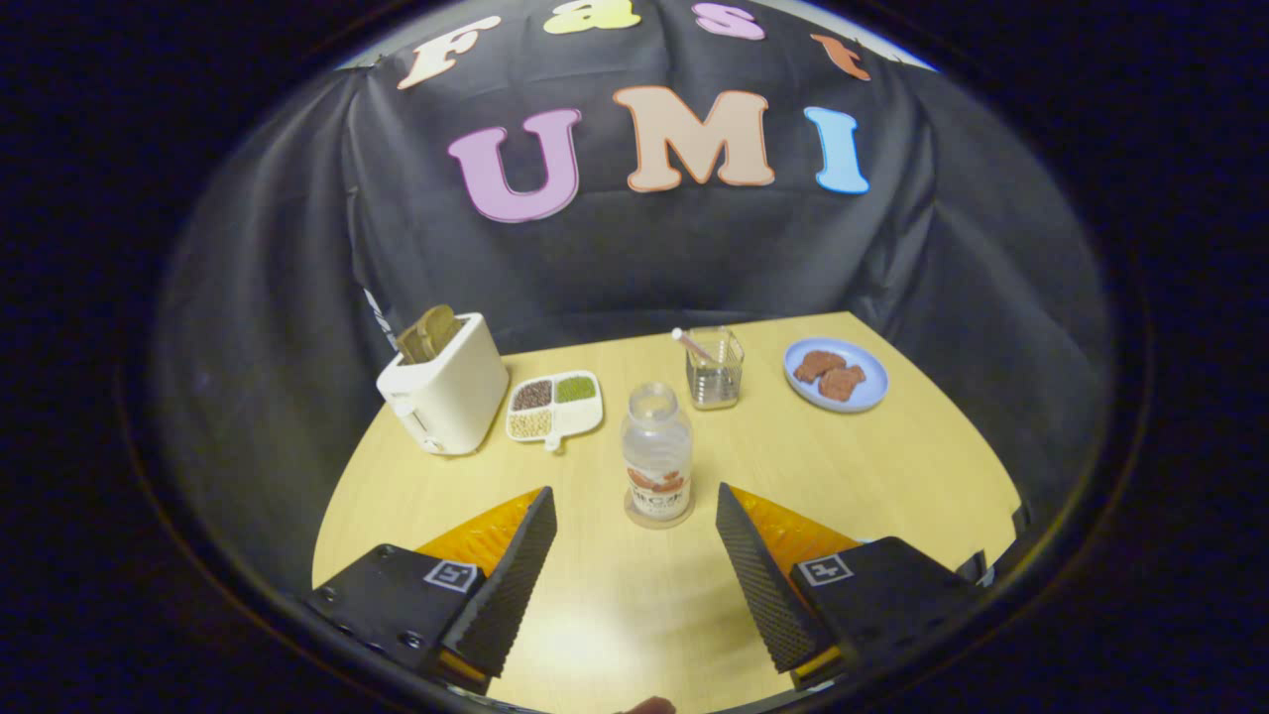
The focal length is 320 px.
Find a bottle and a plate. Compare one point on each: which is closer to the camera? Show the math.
Bottle: at (656, 454), depth ≈ 25.1 cm
Plate: at (866, 396), depth ≈ 44.8 cm
Compare the depths: 25.1 < 44.8
Closer: bottle
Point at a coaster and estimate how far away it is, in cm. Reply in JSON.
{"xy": [659, 525], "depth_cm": 32.4}
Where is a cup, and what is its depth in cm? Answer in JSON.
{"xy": [715, 369], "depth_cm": 44.7}
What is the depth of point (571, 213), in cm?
62.0
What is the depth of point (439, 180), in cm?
51.7
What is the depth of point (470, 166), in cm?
50.9
